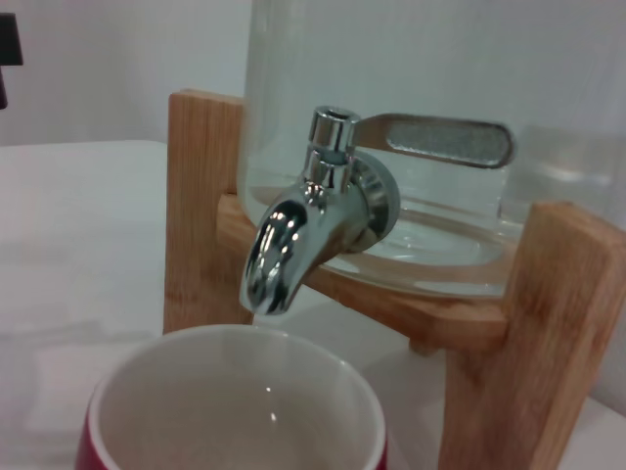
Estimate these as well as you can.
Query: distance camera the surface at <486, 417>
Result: Estimated at 21.6 cm.
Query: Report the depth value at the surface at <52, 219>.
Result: Somewhere near 45.6 cm.
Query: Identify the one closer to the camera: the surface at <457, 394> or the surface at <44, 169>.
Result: The surface at <457, 394>, by the look of it.
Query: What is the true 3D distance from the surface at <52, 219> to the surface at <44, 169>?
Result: 12.0 cm or so.
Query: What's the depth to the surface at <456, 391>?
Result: It's 23.1 cm away.
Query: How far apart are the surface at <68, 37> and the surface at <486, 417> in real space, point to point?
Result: About 75.7 cm.
